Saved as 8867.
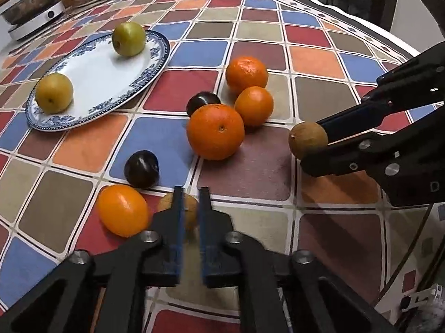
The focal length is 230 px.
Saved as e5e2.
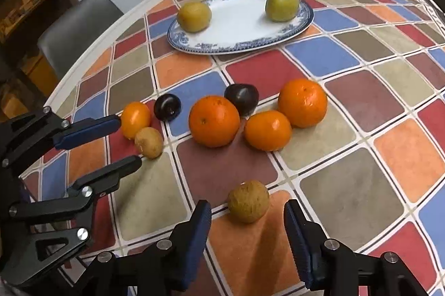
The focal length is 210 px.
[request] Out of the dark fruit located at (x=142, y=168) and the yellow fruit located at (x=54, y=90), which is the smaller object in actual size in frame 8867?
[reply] dark fruit
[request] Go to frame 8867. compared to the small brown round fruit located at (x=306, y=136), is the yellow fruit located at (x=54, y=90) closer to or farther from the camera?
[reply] farther
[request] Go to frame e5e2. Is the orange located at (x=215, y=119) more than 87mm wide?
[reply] no
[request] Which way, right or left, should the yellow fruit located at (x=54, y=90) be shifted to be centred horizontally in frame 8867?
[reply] right
